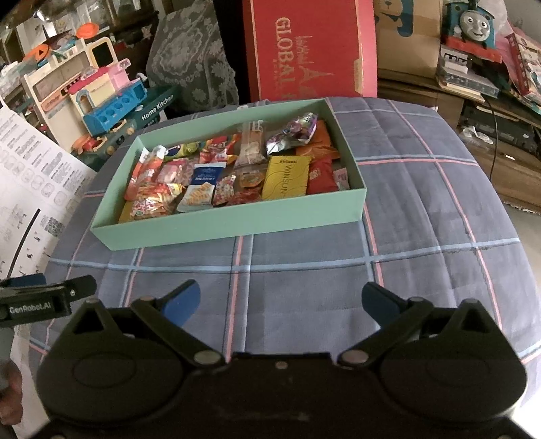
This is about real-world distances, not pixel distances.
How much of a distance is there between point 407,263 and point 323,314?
116 mm

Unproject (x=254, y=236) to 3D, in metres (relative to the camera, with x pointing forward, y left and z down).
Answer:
(0.319, 0.033, 0.016)

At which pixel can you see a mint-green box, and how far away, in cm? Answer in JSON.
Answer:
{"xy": [230, 225], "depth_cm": 30.1}

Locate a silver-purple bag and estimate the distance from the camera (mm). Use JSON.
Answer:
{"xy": [294, 132], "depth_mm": 339}

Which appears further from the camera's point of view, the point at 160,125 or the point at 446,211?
the point at 160,125

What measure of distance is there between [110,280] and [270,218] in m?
0.253

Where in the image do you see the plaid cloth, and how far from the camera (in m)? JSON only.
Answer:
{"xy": [422, 208], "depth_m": 0.307}

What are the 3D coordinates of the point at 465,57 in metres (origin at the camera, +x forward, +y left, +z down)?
(0.493, -0.583, -0.521)

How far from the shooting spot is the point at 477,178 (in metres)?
0.335

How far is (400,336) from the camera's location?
61mm

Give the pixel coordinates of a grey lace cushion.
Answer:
(192, 61)

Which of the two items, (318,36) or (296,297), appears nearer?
(296,297)

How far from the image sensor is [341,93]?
1.869ft

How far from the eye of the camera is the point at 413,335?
6.5cm

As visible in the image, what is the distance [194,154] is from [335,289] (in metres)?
0.344

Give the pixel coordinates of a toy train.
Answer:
(473,26)

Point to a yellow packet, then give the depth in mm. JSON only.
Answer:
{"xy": [287, 177], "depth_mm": 337}

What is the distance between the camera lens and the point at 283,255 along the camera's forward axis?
0.973 feet

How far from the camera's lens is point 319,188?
1.051 ft

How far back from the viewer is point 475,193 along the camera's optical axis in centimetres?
31.4

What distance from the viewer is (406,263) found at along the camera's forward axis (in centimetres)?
26.5

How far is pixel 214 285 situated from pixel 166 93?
94.0 cm

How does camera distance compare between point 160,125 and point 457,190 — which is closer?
point 457,190
